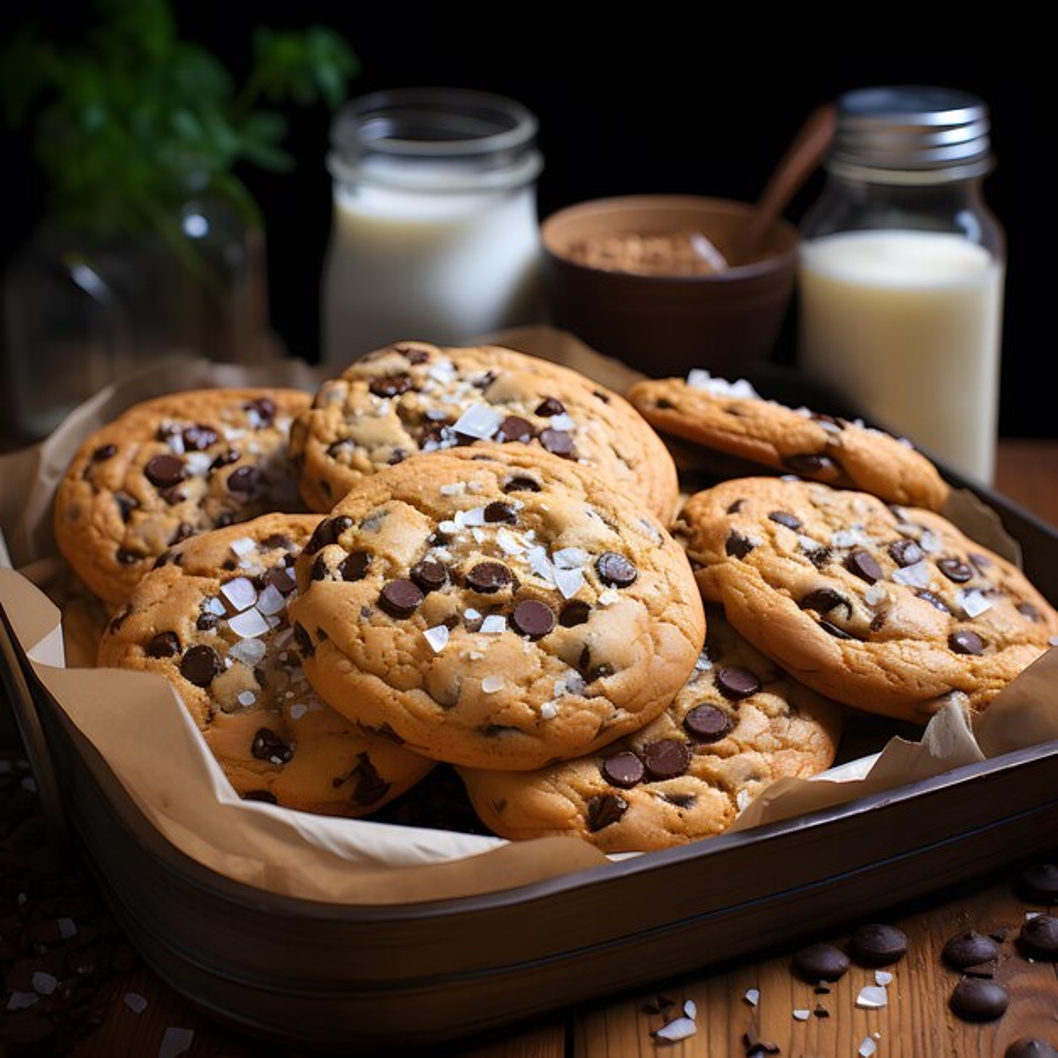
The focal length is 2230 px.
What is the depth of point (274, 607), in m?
0.592
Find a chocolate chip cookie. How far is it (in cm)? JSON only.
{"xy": [497, 609], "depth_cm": 56.7}
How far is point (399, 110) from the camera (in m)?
0.798
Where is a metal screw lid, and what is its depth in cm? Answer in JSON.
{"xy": [911, 134], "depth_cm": 74.0}
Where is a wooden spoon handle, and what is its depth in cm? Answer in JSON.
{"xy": [790, 176], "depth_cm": 77.4}
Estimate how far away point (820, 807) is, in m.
0.552
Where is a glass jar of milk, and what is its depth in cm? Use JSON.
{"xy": [910, 272], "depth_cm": 75.4}
